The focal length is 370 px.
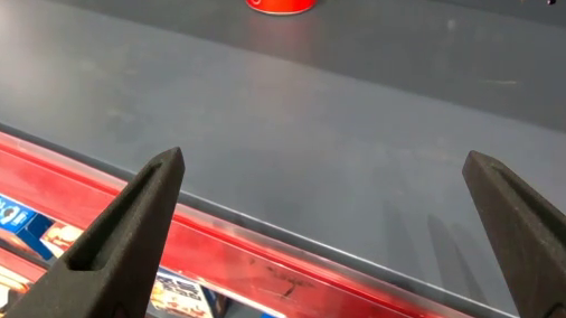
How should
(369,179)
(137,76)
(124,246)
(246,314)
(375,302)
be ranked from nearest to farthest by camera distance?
1. (124,246)
2. (375,302)
3. (369,179)
4. (137,76)
5. (246,314)

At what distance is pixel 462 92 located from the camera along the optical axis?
24.0 cm

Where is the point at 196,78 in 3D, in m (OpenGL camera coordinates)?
(-0.058, 0.053, -0.250)

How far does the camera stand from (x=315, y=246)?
0.576ft

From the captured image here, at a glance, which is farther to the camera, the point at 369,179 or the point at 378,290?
the point at 369,179

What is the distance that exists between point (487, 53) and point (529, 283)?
9.05 inches

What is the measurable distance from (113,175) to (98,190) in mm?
12

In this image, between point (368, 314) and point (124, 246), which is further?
point (368, 314)

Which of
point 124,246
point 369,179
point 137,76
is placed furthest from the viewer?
point 137,76

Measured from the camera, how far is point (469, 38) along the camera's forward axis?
0.913ft

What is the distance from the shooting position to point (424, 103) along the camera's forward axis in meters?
0.234

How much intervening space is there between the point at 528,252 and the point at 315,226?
0.350ft

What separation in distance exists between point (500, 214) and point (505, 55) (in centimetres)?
21.7

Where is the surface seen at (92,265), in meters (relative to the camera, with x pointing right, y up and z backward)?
(-0.042, -0.023, -0.081)

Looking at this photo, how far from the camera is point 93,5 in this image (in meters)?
0.301

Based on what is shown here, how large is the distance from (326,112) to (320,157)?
3.6 cm

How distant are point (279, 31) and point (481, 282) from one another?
0.218 metres

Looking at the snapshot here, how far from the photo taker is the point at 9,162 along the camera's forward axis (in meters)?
0.221

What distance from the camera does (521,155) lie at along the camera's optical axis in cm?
20.6

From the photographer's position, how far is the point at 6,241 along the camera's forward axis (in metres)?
0.566

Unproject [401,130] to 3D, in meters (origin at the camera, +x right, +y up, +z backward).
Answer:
(0.071, 0.017, -0.221)

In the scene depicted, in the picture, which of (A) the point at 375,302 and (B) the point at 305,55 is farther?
(B) the point at 305,55

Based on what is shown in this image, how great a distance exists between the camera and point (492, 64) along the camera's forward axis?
0.848ft
